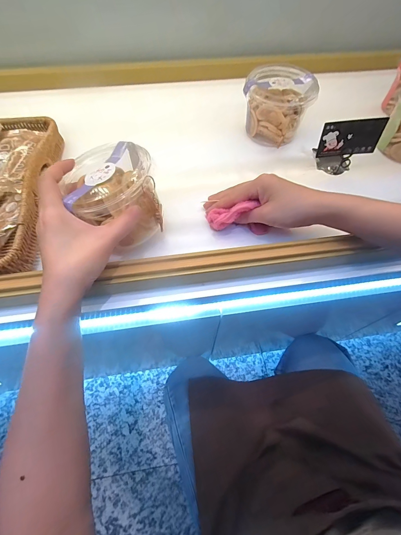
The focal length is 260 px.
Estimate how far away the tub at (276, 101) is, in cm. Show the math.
Edges: (278, 65), (278, 148)
Physical size ~ 14.4 cm
Apparent size = 148 - 65 = 83 px
Depth = focal length * physical size / apparent size = 260 * 14.4 / 83 = 45.1 cm
